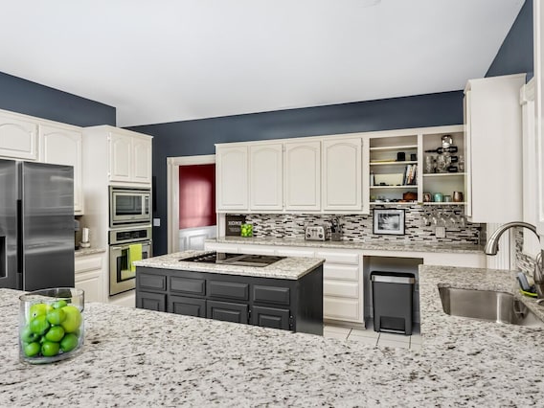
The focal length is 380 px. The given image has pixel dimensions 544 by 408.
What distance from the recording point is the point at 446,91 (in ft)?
14.7

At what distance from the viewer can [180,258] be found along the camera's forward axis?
3.24 metres

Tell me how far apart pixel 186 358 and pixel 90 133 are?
3984 millimetres

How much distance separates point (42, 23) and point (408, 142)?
388 centimetres

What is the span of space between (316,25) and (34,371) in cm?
273

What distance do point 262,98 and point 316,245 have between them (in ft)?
6.29

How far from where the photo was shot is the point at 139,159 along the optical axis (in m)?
4.74

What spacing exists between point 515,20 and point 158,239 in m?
5.12

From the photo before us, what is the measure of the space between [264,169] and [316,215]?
92cm

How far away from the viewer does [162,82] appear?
13.4 ft

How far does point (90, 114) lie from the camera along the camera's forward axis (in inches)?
185

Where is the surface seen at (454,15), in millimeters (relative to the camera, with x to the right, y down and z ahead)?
(1279, -1322, 2716)

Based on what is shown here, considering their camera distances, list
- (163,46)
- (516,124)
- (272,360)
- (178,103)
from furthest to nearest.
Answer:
(178,103), (163,46), (516,124), (272,360)

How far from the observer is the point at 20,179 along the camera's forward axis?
315 cm

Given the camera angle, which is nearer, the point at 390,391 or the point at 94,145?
the point at 390,391

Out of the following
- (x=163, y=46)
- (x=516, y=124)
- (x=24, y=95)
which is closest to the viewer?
(x=516, y=124)

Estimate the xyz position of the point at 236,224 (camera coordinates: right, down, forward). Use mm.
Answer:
(-523, 298, 5485)

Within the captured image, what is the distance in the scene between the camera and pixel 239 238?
5066 mm

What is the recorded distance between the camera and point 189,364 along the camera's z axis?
1021mm

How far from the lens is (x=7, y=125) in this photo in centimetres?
347

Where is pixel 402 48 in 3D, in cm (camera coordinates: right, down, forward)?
(110, -132, 326)

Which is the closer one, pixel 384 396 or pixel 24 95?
pixel 384 396
